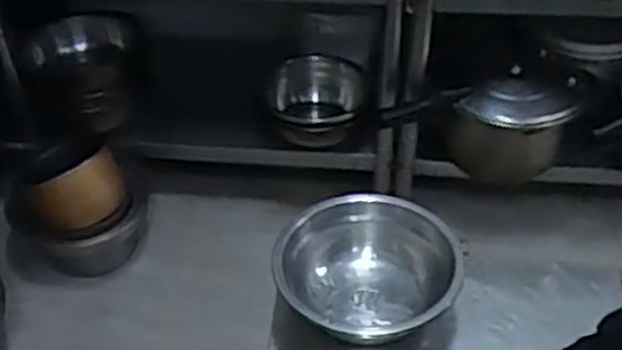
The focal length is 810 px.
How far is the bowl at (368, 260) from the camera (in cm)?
77.3
